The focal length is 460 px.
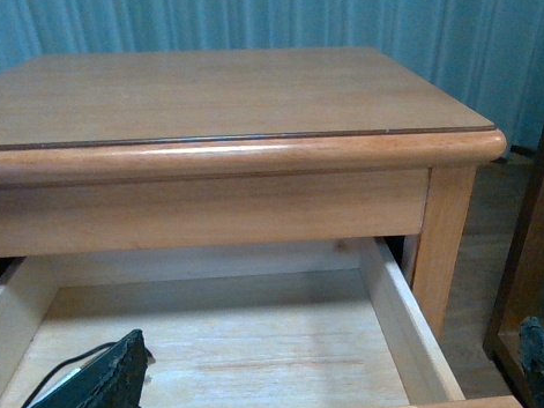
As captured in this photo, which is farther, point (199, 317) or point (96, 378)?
point (199, 317)

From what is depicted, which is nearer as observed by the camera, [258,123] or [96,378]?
[96,378]

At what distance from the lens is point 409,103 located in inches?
16.56

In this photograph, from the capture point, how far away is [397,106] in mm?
413

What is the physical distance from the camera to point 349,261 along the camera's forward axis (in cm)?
52.0

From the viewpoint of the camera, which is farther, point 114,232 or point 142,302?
point 142,302

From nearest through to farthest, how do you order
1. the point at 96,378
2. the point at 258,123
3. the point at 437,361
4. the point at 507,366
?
the point at 96,378 → the point at 437,361 → the point at 258,123 → the point at 507,366

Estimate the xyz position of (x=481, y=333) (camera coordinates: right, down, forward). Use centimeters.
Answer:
(42.4, 26.2, 89.7)

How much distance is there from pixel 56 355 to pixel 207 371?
14.4 cm

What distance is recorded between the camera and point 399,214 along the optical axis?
38.6 centimetres

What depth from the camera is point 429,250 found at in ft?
1.332

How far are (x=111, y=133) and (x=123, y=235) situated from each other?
81mm

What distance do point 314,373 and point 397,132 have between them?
0.700 ft

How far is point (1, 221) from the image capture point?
361 millimetres

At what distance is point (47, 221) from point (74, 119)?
0.090 meters

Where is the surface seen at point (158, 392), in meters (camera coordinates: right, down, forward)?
(-0.095, 0.158, 0.378)

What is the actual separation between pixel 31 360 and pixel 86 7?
999 mm

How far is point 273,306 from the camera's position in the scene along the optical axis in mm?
471

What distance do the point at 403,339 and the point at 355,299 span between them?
4.41 inches

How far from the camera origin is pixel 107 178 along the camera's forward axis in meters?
0.343

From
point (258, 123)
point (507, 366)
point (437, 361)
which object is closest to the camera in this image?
point (437, 361)

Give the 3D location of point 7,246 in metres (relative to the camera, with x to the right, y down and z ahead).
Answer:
(-0.212, 0.035, 0.373)

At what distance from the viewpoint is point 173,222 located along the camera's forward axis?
37.2 cm
